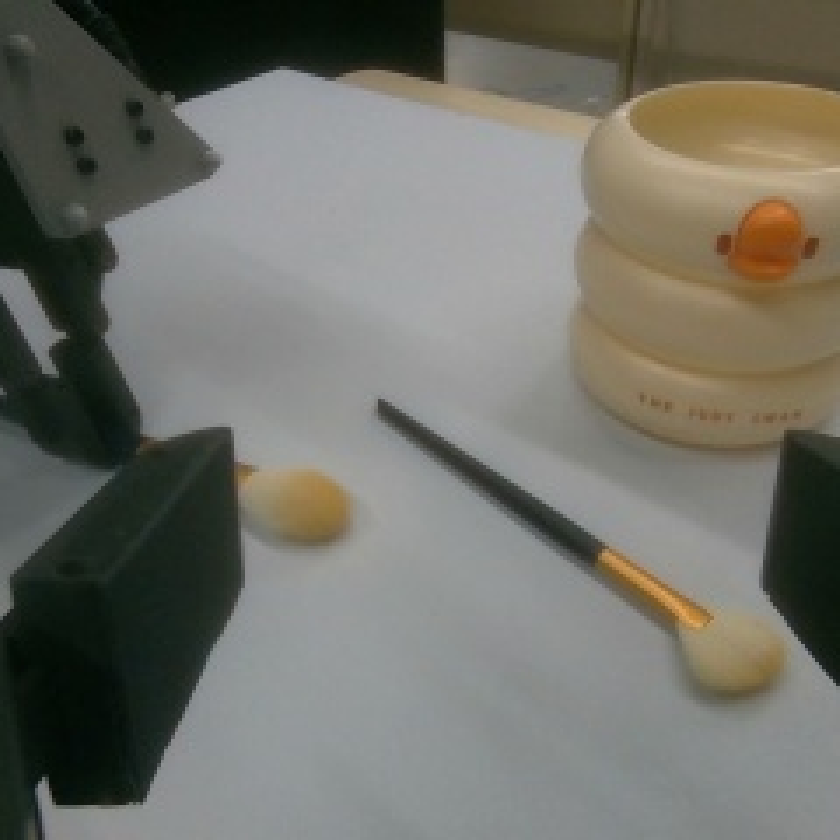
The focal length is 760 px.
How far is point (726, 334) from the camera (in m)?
0.227
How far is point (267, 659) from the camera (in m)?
0.213
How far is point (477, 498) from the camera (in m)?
0.255
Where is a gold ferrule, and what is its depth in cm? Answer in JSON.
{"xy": [642, 586], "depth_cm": 21.6}
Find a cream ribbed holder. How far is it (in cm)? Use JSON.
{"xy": [757, 180], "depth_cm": 20.4}
